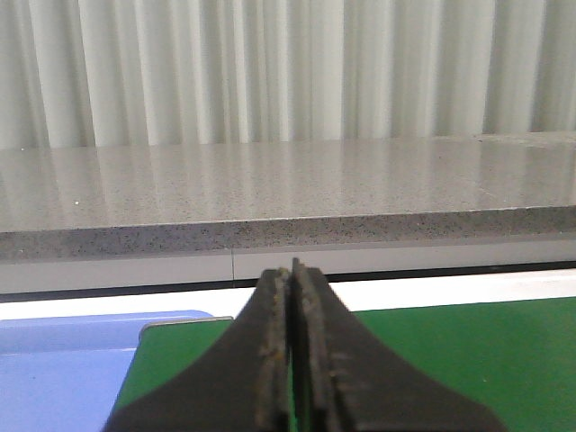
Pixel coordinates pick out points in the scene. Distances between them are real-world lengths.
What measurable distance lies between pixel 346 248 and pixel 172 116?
67.9 centimetres

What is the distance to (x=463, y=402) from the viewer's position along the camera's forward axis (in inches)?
2.41

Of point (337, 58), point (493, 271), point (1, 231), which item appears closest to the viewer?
point (1, 231)

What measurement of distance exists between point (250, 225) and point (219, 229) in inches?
1.62

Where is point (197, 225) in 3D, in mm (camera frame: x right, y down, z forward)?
(-117, 38, 566)

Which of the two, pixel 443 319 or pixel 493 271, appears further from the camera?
pixel 493 271

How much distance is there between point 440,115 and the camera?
3.540ft

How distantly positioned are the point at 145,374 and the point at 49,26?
0.969m

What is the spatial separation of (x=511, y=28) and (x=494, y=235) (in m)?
0.659

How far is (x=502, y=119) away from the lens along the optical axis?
3.574ft

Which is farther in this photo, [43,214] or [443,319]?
[43,214]

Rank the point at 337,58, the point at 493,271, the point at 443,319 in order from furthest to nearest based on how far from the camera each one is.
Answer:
the point at 337,58 → the point at 493,271 → the point at 443,319

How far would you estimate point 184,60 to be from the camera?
1055 mm

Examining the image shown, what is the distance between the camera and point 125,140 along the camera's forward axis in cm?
111.6

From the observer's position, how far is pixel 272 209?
60.7 centimetres

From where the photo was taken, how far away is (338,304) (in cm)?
9.8

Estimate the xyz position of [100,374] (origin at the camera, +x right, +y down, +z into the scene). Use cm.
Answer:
(-18.2, 17.3, 43.1)

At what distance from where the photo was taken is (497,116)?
1.089 metres

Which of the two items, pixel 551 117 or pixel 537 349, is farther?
pixel 551 117

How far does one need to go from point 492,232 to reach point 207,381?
1.985ft

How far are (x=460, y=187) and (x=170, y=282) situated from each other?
0.452 meters

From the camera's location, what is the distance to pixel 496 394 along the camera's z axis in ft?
0.973

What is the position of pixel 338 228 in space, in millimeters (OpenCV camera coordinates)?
(66, 42, 580)
